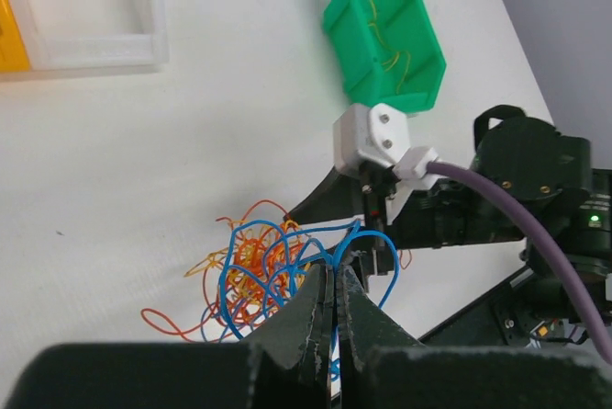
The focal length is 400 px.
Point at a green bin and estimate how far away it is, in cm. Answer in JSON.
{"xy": [404, 77], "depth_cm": 58.4}
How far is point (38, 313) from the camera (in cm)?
34.9
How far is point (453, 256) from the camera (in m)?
0.586
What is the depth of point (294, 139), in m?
0.504
